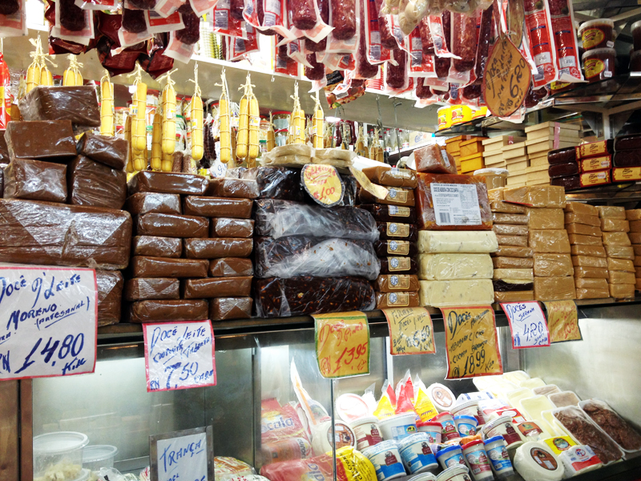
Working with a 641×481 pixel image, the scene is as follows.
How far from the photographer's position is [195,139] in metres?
2.65

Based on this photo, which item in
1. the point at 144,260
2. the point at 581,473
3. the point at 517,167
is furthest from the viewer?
the point at 517,167

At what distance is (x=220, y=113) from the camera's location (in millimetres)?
2771

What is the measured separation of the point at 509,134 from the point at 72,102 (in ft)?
10.3

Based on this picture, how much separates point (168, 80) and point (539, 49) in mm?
1871

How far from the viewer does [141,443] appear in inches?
62.4

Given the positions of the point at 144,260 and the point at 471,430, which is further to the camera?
the point at 471,430

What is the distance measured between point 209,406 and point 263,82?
7.65 feet

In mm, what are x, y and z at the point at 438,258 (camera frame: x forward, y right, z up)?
(1893, 462, -70)

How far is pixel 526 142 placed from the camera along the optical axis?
3285 millimetres

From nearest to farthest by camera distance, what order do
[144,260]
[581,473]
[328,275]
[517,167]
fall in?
1. [144,260]
2. [328,275]
3. [581,473]
4. [517,167]

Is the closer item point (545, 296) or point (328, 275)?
point (328, 275)

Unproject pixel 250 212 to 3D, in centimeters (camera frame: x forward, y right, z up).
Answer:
(158, -23, 9)

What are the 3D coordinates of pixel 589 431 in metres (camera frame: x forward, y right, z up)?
(2.31, 1.28, -0.91)

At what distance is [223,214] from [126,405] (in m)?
0.69

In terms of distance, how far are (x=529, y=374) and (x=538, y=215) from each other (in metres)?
1.12

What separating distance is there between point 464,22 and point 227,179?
4.31 ft

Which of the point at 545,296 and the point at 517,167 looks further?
the point at 517,167

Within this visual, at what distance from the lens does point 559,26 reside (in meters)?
2.22

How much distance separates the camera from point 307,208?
65.4 inches

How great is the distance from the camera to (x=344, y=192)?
1.76m

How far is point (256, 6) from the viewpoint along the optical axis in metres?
1.79

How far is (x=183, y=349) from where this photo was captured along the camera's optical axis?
1377 mm
